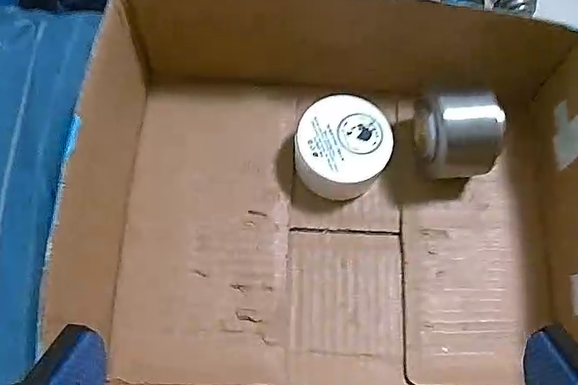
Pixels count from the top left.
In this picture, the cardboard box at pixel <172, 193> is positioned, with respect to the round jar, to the left.
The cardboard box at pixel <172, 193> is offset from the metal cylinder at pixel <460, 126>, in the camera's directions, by 20.1 centimetres left, 4.6 centimetres down and 3.0 centimetres forward.
